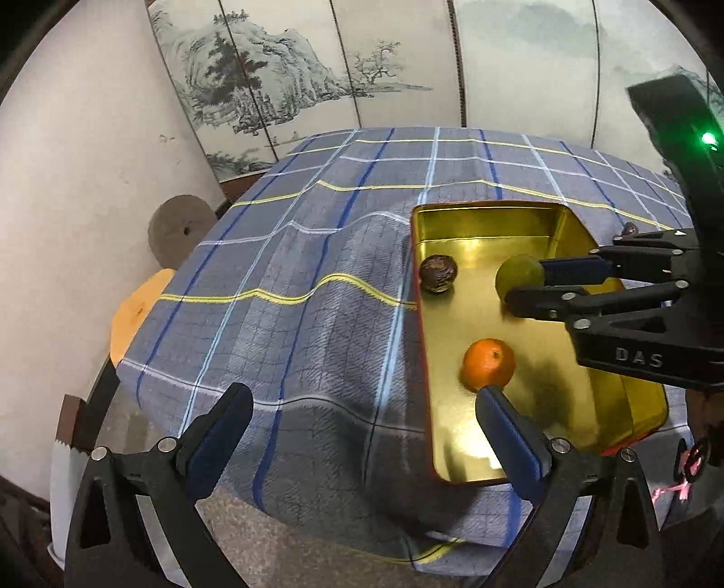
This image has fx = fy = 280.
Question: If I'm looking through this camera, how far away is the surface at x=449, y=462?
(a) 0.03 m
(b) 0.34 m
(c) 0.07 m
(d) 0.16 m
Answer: d

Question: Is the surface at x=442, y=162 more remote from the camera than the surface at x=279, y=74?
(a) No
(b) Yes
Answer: a

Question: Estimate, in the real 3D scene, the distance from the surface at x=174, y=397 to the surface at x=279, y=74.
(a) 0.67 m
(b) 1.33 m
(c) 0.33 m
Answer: b

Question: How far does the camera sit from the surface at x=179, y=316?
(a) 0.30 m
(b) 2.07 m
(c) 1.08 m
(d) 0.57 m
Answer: a

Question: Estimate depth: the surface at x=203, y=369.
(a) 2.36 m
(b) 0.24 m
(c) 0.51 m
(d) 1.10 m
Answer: b

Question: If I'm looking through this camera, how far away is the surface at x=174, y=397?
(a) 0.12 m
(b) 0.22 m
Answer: b

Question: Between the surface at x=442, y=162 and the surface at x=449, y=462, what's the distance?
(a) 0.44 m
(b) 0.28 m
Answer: a

